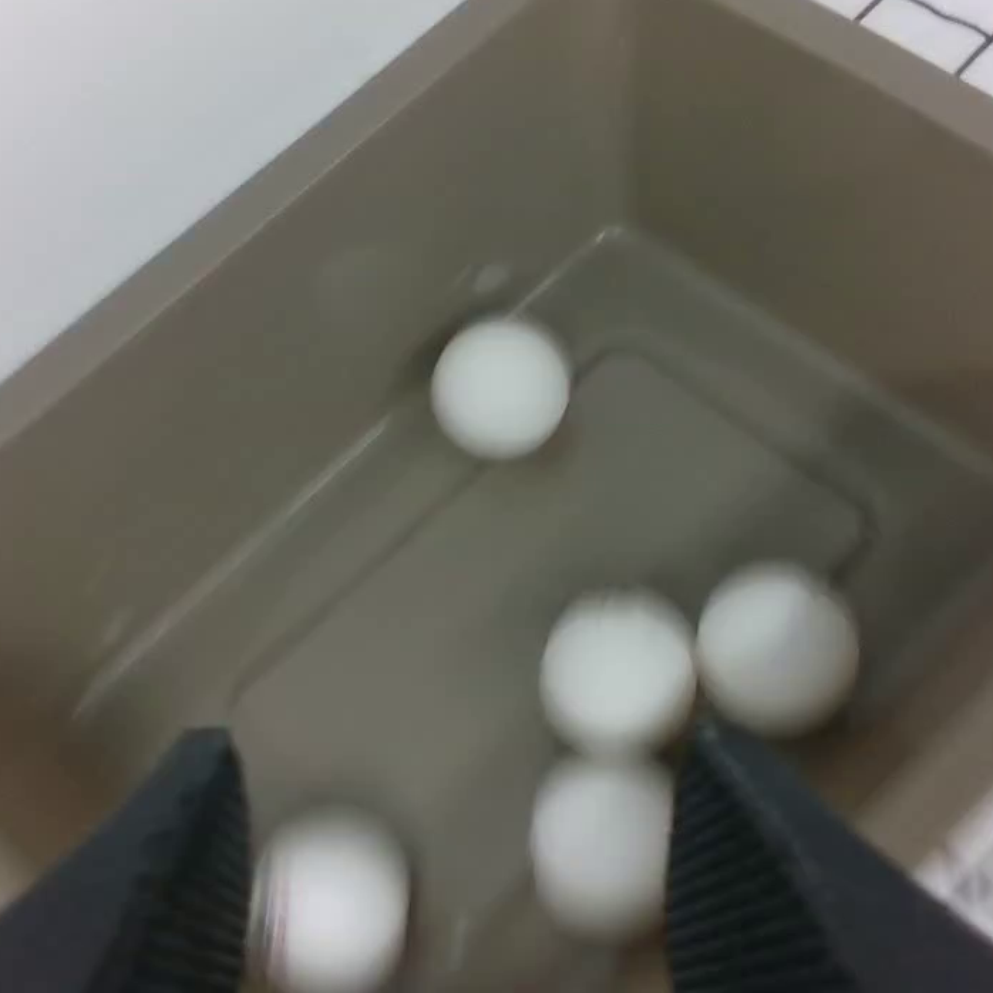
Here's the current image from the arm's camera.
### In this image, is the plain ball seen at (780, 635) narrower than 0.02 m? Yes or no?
no

